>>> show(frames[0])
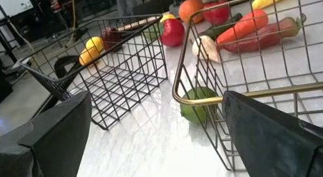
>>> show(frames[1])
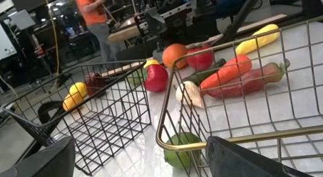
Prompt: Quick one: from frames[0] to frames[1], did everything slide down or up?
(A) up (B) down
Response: B

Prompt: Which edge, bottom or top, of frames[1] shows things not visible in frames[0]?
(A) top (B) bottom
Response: A

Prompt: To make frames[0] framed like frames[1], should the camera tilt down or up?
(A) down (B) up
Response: B

